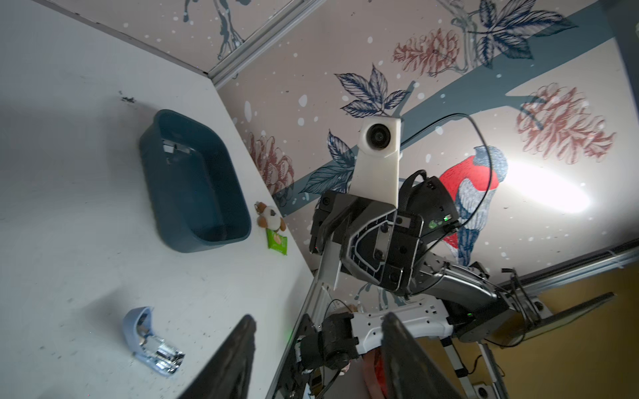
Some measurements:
The longest side of the dark blue tub is approximately 25.0 centimetres.
The real-world width of the dark blue tub is close to 16.5 centimetres.
